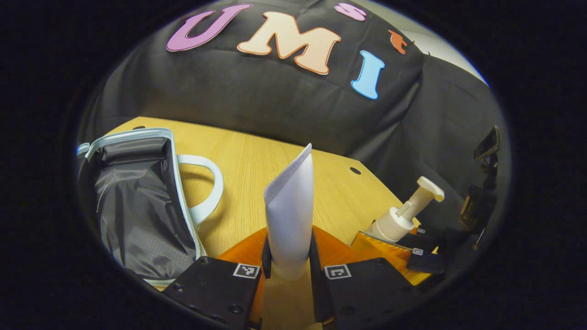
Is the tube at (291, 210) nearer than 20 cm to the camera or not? yes
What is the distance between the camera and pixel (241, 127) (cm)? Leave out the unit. 49.8
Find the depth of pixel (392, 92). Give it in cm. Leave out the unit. 50.5
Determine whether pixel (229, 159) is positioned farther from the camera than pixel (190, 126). no
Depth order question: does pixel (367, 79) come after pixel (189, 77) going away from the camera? yes
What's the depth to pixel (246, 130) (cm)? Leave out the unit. 50.9
